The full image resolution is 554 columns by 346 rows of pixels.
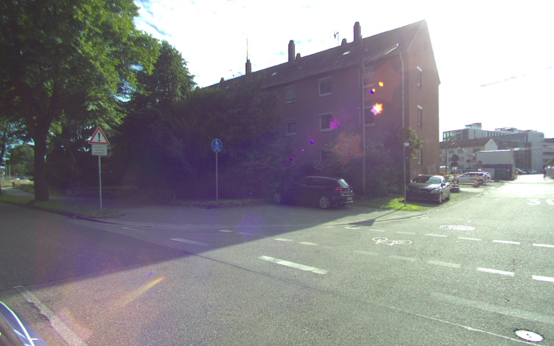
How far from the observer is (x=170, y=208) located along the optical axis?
14157mm

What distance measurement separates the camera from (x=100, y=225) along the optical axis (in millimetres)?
10066

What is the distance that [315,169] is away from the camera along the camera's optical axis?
67.1 feet

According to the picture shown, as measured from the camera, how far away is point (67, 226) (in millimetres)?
9778

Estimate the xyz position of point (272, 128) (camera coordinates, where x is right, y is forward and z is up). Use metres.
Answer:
(-0.28, 17.22, 2.42)

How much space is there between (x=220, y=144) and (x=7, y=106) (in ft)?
48.0

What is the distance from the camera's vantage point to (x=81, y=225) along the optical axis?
33.3 feet

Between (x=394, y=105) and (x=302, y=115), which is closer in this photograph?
(x=394, y=105)

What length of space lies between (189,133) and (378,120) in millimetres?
13051

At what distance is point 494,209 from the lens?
1350cm

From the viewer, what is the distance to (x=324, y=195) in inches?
536

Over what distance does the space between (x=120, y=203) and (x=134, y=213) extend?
5.28m

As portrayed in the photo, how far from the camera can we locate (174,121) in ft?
59.3

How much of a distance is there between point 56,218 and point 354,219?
461 inches

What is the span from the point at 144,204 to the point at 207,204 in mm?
4645

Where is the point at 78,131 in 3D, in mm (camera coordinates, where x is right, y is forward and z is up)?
(-27249, 41329, 5576)

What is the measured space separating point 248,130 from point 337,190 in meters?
7.55

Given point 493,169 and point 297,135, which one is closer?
point 297,135

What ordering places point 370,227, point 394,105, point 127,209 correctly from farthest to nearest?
point 394,105 → point 127,209 → point 370,227

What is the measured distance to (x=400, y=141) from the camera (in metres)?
18.4

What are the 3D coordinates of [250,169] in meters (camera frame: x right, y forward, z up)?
(-1.40, 15.89, 0.19)

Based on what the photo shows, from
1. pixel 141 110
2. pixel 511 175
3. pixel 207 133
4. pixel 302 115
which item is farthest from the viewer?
pixel 511 175

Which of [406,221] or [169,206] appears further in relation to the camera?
[169,206]
